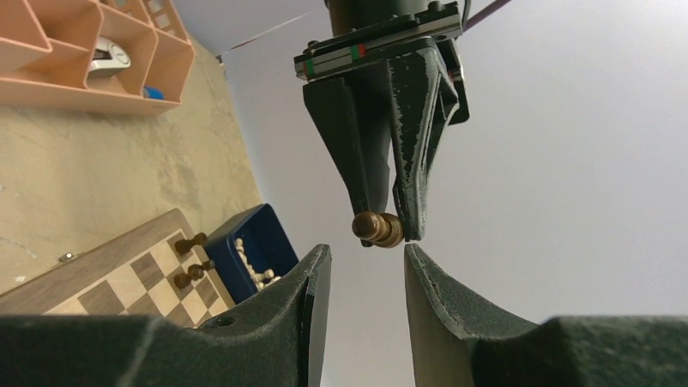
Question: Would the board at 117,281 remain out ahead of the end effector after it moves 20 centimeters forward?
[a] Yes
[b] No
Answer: b

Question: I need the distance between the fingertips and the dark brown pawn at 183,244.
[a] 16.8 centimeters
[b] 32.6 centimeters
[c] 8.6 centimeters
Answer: b

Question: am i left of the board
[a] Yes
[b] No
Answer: b

